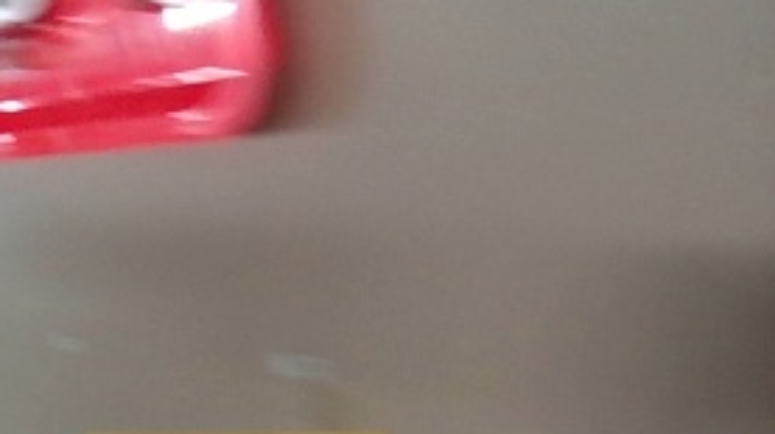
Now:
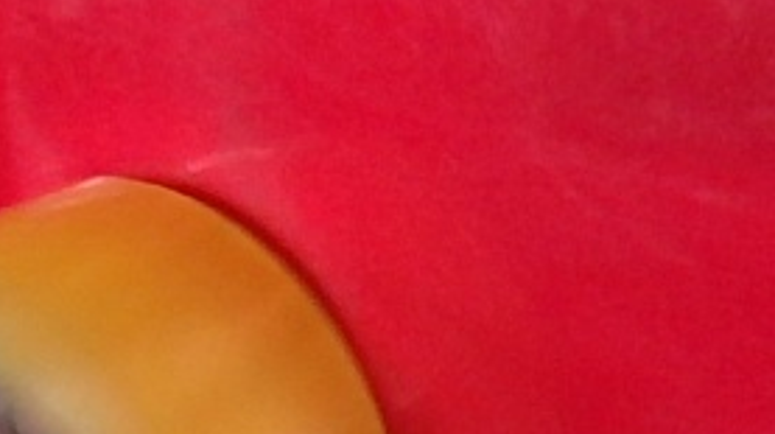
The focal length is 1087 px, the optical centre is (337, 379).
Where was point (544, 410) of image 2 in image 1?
out of view
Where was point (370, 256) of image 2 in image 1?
out of view
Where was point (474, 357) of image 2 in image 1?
out of view
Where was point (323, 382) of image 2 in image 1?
out of view
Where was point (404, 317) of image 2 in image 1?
out of view
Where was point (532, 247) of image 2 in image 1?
out of view
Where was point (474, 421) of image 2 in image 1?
out of view
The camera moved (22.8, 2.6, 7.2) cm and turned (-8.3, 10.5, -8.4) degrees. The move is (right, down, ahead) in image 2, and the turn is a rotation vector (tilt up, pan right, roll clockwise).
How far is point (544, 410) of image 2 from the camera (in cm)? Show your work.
Same point in image 1: out of view, so can't triangulate
Depth by eye ≈ 17.3 cm
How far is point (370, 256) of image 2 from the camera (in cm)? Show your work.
Same point in image 1: out of view, so can't triangulate
Depth by eye ≈ 18.4 cm
